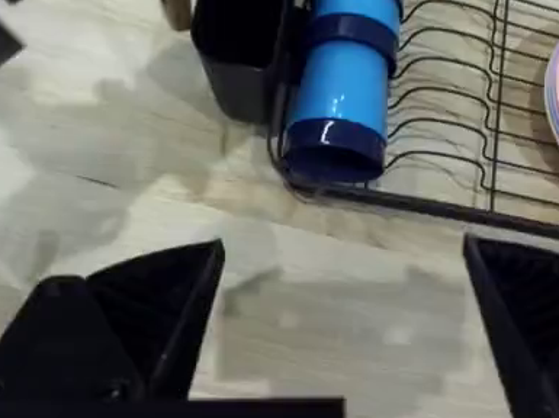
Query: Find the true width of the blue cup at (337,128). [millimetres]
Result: 64 millimetres, roughly.
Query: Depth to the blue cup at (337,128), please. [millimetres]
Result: Approximately 355 millimetres.
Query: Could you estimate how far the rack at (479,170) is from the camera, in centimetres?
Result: Roughly 47.0 centimetres from the viewpoint.
